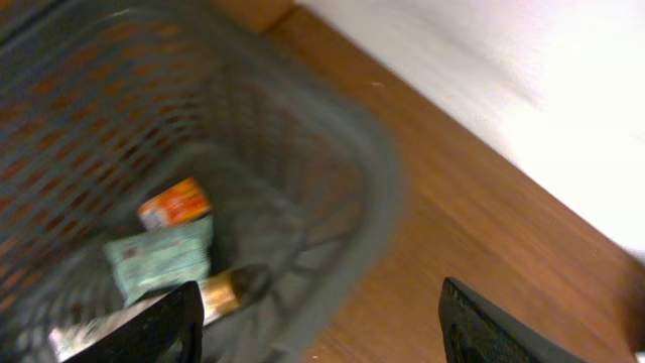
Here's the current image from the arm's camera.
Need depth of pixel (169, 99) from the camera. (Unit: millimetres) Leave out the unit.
367

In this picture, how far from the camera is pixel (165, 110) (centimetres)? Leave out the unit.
38.0

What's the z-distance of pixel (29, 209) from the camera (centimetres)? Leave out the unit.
32.0

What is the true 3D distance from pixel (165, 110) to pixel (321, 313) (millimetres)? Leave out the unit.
307

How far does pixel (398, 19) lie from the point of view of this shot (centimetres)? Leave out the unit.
50.3

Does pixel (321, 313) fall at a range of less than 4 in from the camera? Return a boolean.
false

